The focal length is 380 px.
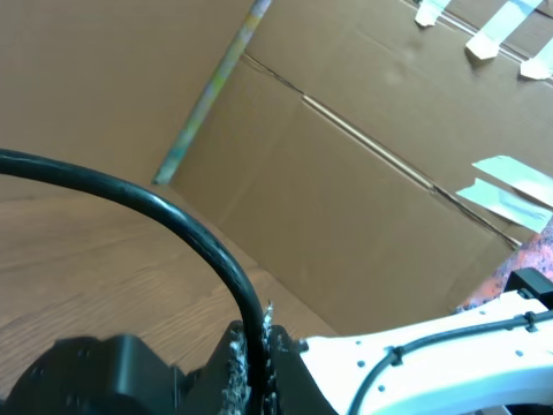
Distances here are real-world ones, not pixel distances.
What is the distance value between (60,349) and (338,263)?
82.2cm

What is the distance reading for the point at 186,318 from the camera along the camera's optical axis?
0.71m

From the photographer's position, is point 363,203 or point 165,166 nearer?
point 363,203

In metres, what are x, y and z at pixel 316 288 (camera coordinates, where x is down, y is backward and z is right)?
(0.215, -0.997, 0.104)

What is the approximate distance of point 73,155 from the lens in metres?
0.76

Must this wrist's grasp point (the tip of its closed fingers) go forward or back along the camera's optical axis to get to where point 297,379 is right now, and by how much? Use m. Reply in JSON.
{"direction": "back", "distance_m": 0.031}

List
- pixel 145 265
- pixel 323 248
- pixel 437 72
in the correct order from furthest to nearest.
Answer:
pixel 323 248 > pixel 437 72 > pixel 145 265

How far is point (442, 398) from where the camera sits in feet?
0.80

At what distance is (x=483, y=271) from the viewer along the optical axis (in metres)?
0.85

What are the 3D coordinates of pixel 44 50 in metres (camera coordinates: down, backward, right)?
(-0.249, -0.574, -0.367)

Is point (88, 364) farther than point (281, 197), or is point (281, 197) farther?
point (281, 197)

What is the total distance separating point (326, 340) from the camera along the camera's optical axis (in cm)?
26.1

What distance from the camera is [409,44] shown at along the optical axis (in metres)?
0.85

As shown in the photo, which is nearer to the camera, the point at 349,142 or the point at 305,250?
the point at 349,142

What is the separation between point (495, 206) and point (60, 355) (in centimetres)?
87.3

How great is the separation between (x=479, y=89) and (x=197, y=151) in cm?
72.2

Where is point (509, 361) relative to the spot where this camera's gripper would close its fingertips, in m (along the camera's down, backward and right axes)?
(0.066, -0.152, 0.156)

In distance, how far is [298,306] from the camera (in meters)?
0.99

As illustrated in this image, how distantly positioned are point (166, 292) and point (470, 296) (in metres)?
0.68

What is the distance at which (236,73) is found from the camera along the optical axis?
100.5cm

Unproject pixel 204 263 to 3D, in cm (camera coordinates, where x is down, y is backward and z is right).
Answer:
(13.4, -89.5, -17.4)

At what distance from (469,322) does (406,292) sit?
68.2 centimetres

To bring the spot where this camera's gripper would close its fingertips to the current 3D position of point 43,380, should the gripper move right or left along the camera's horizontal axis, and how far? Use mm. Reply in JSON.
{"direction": "left", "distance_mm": 112}

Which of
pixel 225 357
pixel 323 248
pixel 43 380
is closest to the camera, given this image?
pixel 225 357

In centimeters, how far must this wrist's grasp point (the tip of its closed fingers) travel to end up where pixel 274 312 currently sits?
82.9

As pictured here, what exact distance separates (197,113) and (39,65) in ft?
1.59

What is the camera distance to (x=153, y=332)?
0.63 m
